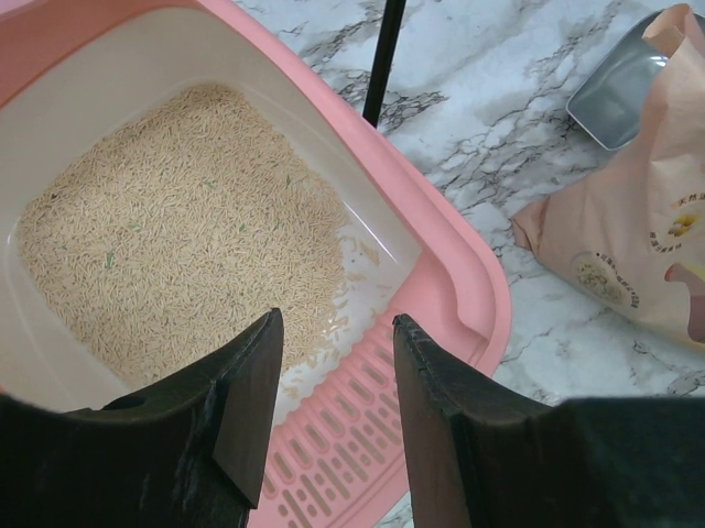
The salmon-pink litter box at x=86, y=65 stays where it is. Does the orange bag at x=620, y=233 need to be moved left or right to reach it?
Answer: left
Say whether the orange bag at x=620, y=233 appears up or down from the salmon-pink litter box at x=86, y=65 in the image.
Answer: down
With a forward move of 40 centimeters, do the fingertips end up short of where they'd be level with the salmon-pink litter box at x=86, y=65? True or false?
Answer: false
